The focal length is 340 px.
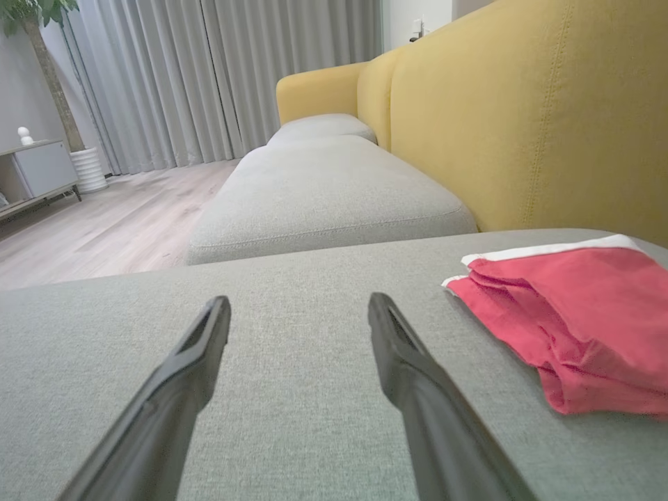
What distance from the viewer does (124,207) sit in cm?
229.2

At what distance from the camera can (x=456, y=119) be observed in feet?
2.597

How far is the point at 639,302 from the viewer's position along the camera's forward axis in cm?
24.5

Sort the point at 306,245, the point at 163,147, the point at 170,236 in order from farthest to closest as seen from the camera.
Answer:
the point at 163,147 → the point at 170,236 → the point at 306,245

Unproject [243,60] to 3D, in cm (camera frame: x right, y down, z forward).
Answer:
(-86.3, -180.2, 329.6)

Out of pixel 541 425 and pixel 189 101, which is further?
pixel 189 101

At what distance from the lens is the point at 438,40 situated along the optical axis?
3.115 ft

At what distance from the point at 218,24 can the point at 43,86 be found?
163.3cm

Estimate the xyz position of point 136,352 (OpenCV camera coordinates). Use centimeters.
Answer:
(-16.3, 8.4, 26.0)

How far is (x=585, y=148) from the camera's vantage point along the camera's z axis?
20.69 inches

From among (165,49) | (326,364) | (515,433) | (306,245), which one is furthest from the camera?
(165,49)

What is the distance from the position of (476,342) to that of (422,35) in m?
2.241

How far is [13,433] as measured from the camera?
0.639ft

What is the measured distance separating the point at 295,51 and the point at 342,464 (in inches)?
146.08

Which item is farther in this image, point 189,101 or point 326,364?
point 189,101

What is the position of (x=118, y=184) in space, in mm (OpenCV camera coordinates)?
(-2053, -636, 3109)

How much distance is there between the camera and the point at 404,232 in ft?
2.076

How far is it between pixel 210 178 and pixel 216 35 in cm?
144.8

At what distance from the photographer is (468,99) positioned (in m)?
0.723

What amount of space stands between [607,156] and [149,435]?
0.652m

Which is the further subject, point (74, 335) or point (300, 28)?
point (300, 28)

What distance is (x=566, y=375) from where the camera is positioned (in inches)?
7.42

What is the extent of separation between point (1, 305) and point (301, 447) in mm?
454
